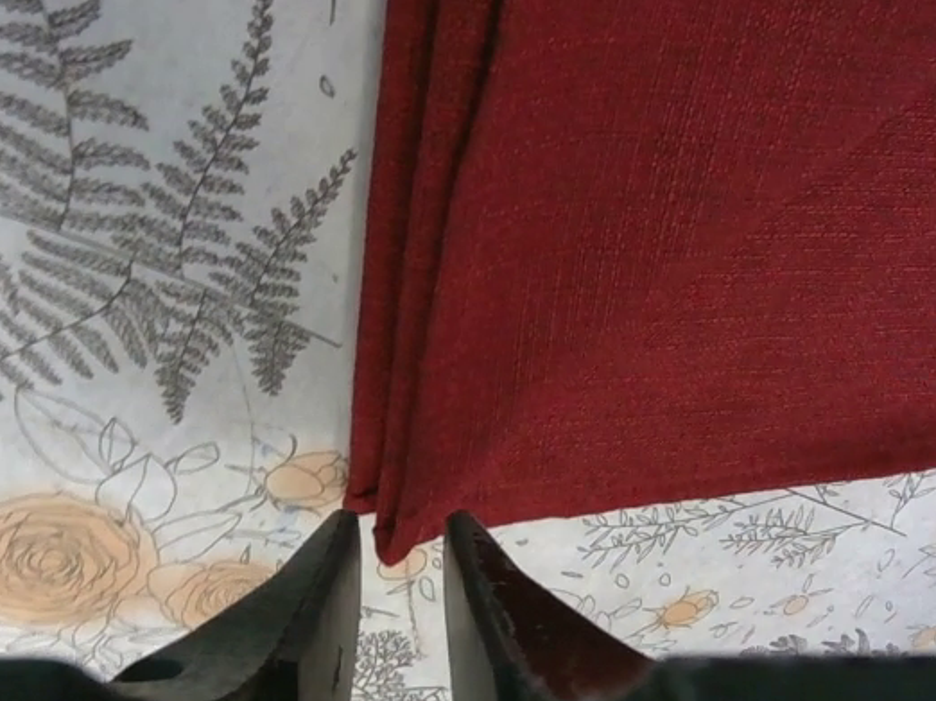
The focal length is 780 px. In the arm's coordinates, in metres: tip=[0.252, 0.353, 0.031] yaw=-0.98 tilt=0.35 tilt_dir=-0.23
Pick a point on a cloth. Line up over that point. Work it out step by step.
Cloth: at (764, 217)
Where the gripper would land: (381, 475)
Offset right in the image ≈ 0.079 m
Offset up in the image ≈ 0.047 m
Image right, in the arm's axes = (cos(yaw), sin(yaw)) = (cos(-0.98), sin(-0.98)) = (0.557, -0.830)
Image up, in the arm's axes = (-sin(yaw), cos(yaw)) = (0.830, 0.557)
Move = offset right * image right + offset up * image up = 0.079 * (0.557, -0.830) + 0.047 * (0.830, 0.557) = (0.083, -0.039) m
Target = tip + move = (0.252, 0.353) + (0.083, -0.039) = (0.335, 0.314) m
Distance to move = sqrt(0.083^2 + (-0.039)^2) = 0.092 m
Lined up before the move (within 0.02 m)? 0.092 >= 0.02, so no
